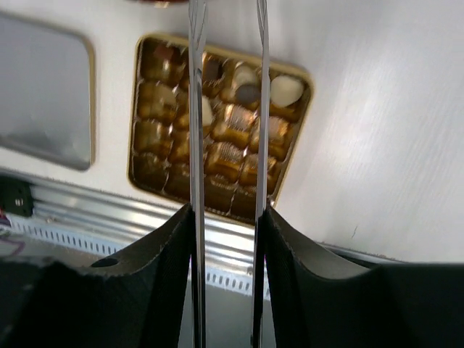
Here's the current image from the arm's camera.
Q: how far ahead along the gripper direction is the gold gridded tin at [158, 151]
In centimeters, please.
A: 15 cm.
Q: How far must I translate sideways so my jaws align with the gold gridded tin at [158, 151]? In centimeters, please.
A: Best guess: 9 cm left.
